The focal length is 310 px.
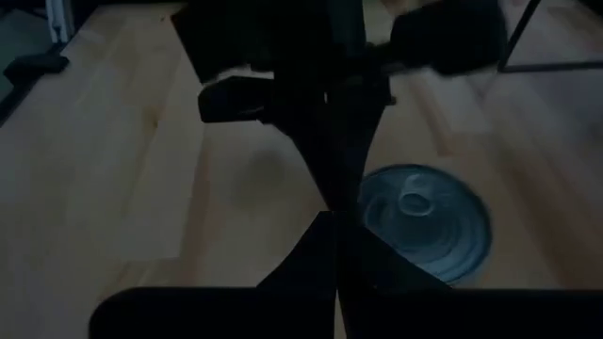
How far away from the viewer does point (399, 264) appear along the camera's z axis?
0.221ft

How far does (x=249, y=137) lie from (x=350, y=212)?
130mm

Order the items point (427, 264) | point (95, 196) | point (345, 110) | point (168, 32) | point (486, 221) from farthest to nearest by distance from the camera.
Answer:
point (168, 32) → point (95, 196) → point (486, 221) → point (427, 264) → point (345, 110)

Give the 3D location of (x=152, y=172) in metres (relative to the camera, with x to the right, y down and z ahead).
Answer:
(-0.126, 0.001, 0.254)

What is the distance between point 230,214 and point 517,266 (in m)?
0.20

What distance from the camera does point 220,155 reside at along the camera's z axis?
0.874ft

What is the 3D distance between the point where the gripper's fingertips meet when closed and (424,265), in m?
0.12

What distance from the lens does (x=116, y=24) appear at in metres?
0.42

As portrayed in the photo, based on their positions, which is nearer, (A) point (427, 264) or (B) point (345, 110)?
(B) point (345, 110)

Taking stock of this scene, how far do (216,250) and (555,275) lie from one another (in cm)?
22.7

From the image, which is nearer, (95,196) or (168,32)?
(95,196)

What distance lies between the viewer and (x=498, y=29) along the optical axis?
0.11 meters

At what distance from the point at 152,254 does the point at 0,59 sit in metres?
0.35

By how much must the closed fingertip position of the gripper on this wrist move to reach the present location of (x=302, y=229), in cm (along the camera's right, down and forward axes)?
(-1.0, 2.3, 11.2)

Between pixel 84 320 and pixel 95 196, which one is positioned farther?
pixel 95 196

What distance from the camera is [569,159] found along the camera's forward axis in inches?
10.29

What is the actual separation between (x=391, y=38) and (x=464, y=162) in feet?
0.57

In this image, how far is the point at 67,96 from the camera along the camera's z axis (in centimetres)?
32.0

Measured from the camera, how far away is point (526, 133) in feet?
0.93

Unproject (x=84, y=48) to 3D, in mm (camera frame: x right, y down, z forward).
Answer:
(-276, -155, 382)

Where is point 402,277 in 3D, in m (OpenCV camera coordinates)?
(0.020, 0.021, 0.061)

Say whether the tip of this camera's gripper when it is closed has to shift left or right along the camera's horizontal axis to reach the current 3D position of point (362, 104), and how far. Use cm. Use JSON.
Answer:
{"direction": "right", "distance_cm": 2.3}

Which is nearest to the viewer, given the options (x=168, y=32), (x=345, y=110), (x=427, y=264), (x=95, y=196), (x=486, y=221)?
(x=345, y=110)

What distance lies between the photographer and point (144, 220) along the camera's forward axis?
0.741 feet

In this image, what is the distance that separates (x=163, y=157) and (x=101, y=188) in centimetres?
5.3

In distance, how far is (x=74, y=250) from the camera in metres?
0.21

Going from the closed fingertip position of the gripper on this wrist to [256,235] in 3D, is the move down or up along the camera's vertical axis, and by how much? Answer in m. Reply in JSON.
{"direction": "down", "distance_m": 0.027}
